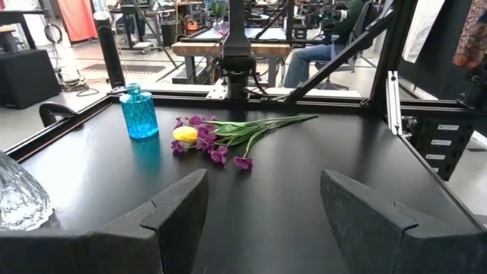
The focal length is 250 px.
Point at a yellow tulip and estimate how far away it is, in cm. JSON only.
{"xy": [185, 133], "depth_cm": 47.7}
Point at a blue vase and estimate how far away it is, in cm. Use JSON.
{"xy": [135, 101], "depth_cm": 49.7}
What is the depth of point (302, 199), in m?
0.36
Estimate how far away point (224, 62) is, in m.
0.58
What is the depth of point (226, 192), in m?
0.38
